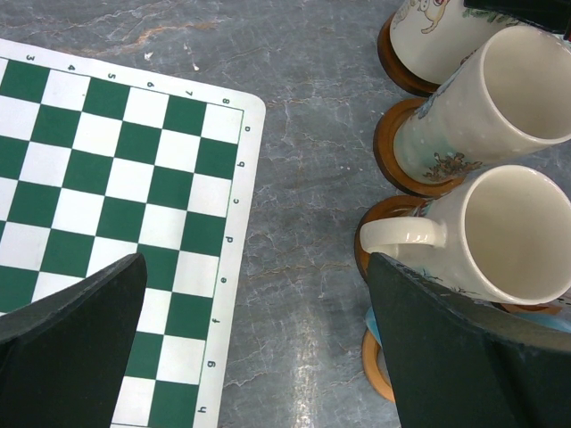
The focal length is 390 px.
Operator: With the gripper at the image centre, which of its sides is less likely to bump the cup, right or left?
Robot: left
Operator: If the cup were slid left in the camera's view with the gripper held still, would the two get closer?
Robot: yes
